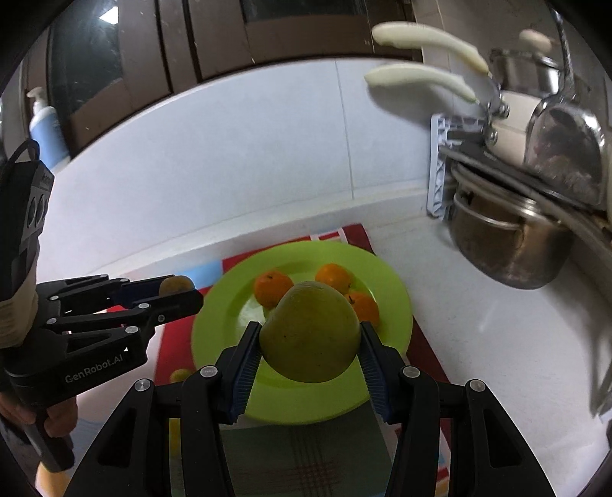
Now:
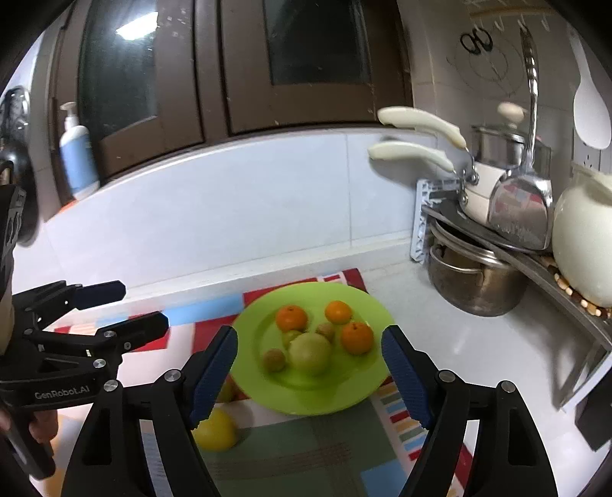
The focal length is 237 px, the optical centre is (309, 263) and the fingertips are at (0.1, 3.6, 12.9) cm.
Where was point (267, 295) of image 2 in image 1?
[248, 260]
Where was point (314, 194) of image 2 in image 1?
[300, 133]
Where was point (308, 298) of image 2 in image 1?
[299, 262]
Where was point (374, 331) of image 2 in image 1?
[379, 305]
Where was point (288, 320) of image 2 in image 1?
[267, 291]
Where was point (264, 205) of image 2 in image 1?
[240, 151]
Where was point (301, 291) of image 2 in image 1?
[291, 254]
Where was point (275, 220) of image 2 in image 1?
[254, 168]
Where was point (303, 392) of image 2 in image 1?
[283, 391]
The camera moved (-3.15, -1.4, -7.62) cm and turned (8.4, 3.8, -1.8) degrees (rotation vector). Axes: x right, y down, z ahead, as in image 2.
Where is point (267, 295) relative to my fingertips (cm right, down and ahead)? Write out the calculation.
Match in image 1: (248, 260)
Lens distortion: small
Corrected for the turn = (248, 260) rotated by (-8.4, -3.8, 1.8) degrees = (230, 293)
Shift in x = 230 - 267 = -37 px
Pixels from centre = 230 - 309 = -79 px
Depth = (focal length · move right - pixels from centre · move ahead) / shift = (237 · (-3.15) - (-79) · (-7.62)) / (-37) = (-746.55 - 601.98) / (-37) = -1348.53 / (-37) = 36.4 cm
Right of the camera ≈ -6.5 cm
Down from the camera ≈ 5.1 cm
Offset = (right, down, depth) - fingertips = (-6.5, 5.1, 36.4) - (0.1, 3.6, 12.9) = (-6.6, 1.5, 23.5) cm
Would the fingertips close on that exact spot? no
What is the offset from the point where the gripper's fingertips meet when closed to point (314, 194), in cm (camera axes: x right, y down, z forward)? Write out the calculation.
Match in image 1: (300, 133)
Lens distortion: large, but it has little effect on this depth
Corrected for the turn = (300, 133) rotated by (-8.4, -3.8, 1.8) degrees = (289, 174)
Shift in x = 289 - 314 = -25 px
Pixels from centre = 289 - 309 = -20 px
Depth = (focal length · move right - pixels from centre · move ahead) / shift = (237 · (-3.15) - (-20) · (-7.62)) / (-25) = (-746.55 - 152.4) / (-25) = -898.95 / (-25) = 36.0 cm
Right of the camera ≈ 0.7 cm
Down from the camera ≈ -10.8 cm
Offset = (right, down, depth) - fingertips = (0.7, -10.8, 36.0) - (0.1, 3.6, 12.9) = (0.6, -14.4, 23.1) cm
Would the fingertips close on that exact spot? no
